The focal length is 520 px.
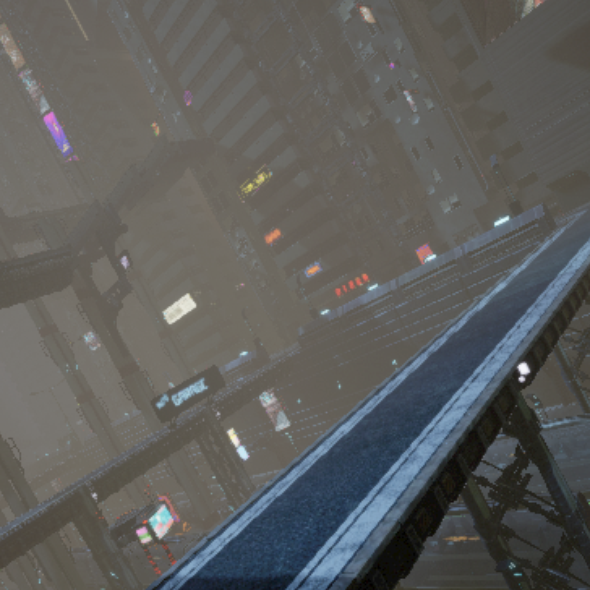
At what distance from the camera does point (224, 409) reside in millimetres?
45376

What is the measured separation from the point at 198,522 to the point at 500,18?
6442cm

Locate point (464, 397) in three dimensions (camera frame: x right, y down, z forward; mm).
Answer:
(3675, 2331, 11837)

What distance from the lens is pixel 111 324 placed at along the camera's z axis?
50.9 m

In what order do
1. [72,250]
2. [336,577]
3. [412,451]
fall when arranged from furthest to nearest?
[72,250], [412,451], [336,577]

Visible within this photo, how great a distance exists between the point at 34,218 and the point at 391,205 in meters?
43.3

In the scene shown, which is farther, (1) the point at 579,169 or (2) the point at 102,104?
(2) the point at 102,104

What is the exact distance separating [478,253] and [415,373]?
2838 centimetres

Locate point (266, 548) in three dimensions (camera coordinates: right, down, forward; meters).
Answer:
(-0.48, 4.43, 8.52)

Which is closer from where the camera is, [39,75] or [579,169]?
[579,169]

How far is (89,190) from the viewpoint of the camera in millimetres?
71090

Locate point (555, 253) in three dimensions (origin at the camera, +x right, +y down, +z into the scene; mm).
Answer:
(12345, -1706, 27823)

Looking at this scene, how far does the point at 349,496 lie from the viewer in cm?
918

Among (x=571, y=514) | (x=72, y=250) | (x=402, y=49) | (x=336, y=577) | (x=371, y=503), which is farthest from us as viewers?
(x=402, y=49)

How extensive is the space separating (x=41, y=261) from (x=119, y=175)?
4058 cm

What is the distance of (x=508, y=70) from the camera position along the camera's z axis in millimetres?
48943

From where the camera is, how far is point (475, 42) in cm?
4974

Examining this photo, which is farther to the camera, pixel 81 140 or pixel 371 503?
pixel 81 140

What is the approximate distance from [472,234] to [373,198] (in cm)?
1143

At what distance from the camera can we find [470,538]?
20633mm

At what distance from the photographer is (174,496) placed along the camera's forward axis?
72.3 m

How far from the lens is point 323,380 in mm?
53295

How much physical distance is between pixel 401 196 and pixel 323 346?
61.0 ft
